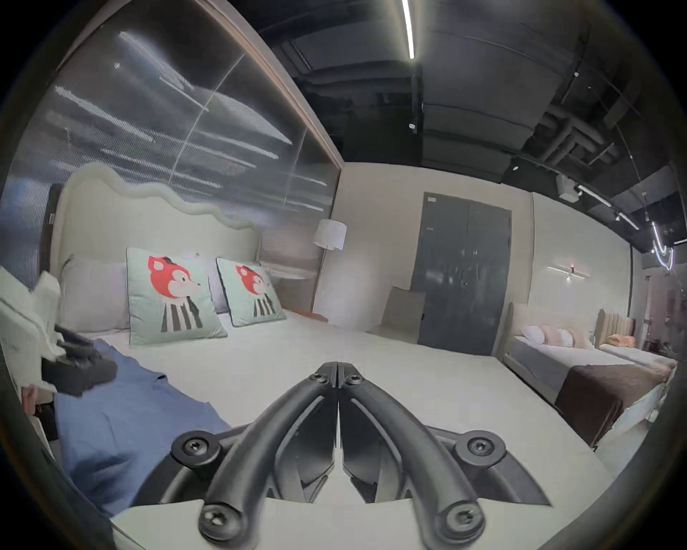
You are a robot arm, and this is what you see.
Q1. please estimate depth for the point at (239, 351)
Give it in m. Just the number.
A1. 0.67

Q2. Of the point at (438, 268) and the point at (310, 154), which lies nearer to the camera?
A2. point at (310, 154)

Q3. How far is the point at (438, 268) away from the point at (494, 305), in m? Just the number.
A3. 1.03

Q4. I'd like the distance from the camera to the point at (437, 156). Give it in m. Just the number.
A4. 2.42

Q5. Looking at this photo, what's the depth of the point at (388, 209), in m? Just the number.
A5. 2.92

Q6. Give an estimate of the distance between the point at (310, 154) and the point at (239, 351). Give it in m. Just the number.
A6. 2.40

